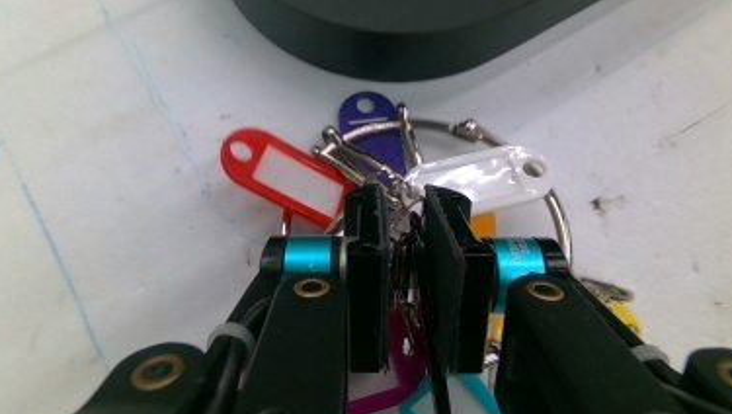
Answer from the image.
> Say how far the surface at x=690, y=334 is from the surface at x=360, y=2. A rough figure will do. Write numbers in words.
sixteen centimetres
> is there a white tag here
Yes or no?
yes
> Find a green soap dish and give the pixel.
not in this picture
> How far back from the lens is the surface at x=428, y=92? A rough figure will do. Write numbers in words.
sixteen centimetres
